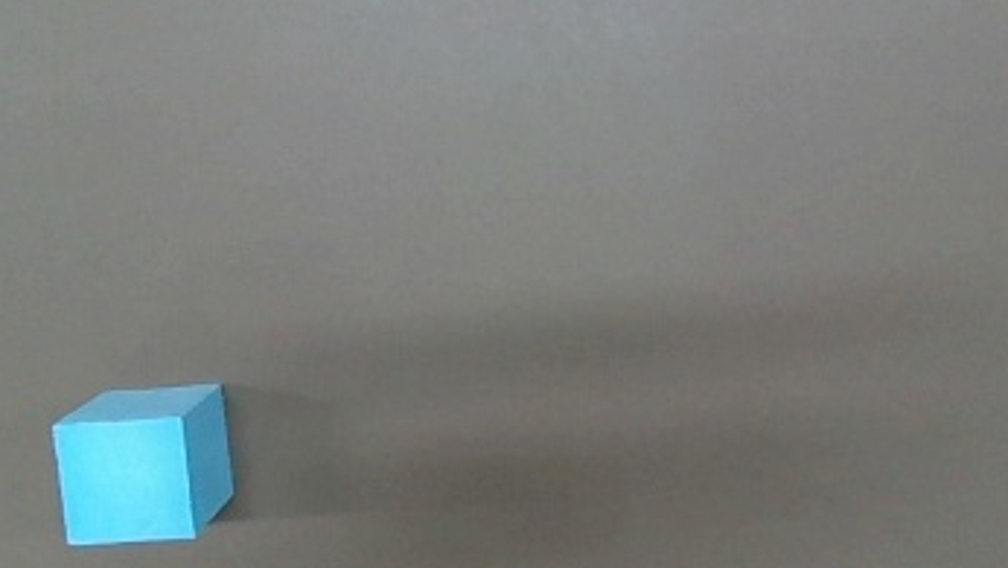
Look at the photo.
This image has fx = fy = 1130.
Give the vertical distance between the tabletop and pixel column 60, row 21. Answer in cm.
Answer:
0 cm
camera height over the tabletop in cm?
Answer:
55 cm
